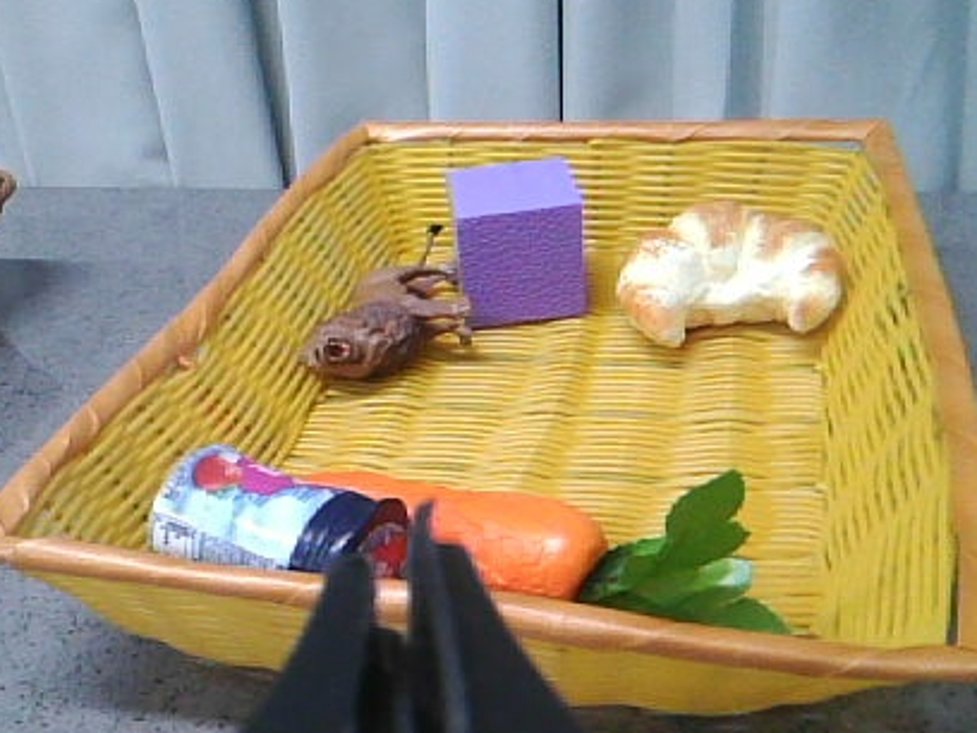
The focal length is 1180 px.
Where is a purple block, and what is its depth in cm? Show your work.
Location: (518, 214)
Edges: (510, 164), (530, 319)
Span in the image = √((530 − 510)² + (319 − 164)²) = 156 px
Actual span ≈ 7.8 cm
Distance from the camera = focal length × actual span / span in the image = 1180 × 7.8 / 156 = 59.0 cm
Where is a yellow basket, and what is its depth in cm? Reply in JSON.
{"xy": [848, 425], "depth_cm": 44.4}
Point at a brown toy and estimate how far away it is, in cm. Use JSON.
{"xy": [396, 312], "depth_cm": 53.3}
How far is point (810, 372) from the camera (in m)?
0.508
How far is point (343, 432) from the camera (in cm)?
50.7
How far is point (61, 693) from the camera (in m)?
0.385
